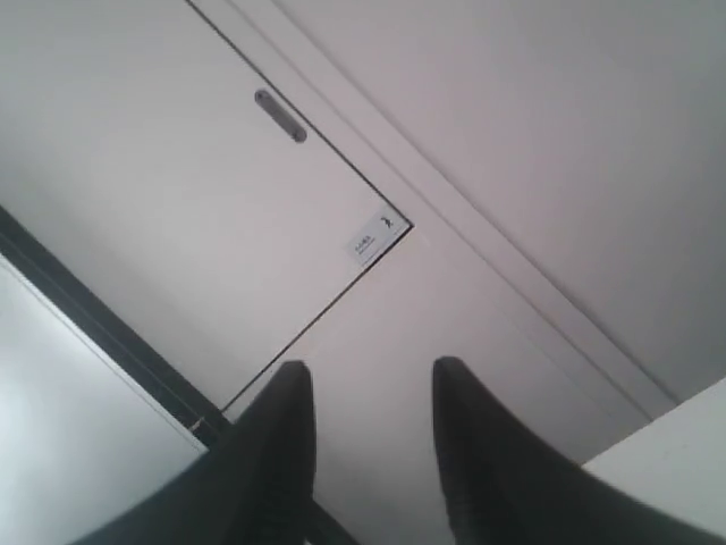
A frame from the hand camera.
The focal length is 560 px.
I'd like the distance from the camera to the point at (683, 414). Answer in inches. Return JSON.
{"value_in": 28.6}

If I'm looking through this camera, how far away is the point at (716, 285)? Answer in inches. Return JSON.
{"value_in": 39.6}

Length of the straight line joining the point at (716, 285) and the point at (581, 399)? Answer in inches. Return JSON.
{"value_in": 12.8}

